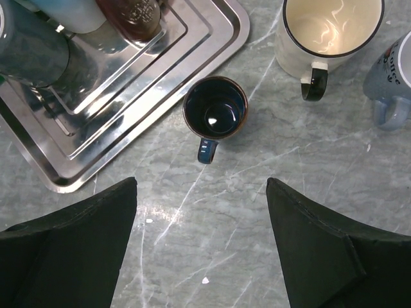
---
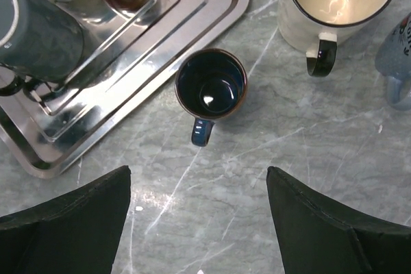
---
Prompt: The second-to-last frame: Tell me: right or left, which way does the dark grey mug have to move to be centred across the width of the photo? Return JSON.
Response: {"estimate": "left"}

